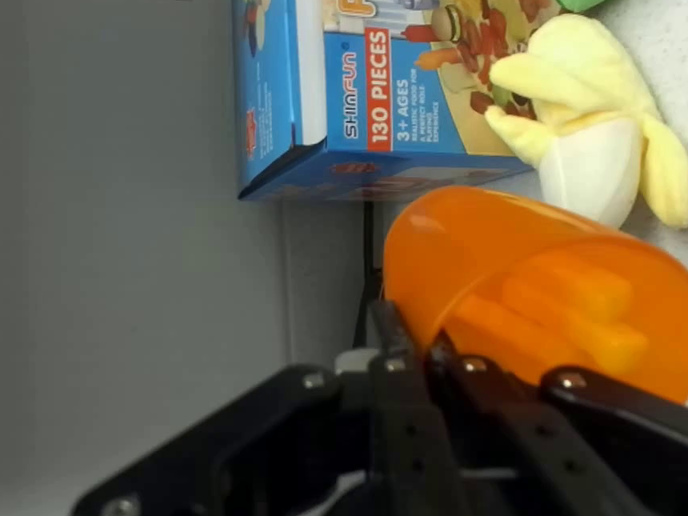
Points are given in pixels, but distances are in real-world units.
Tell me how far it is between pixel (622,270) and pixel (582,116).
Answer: 0.167 metres
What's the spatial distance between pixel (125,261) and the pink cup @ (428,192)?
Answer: The camera can't see the pink cup from here.
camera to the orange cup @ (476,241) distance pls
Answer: 0.153 metres
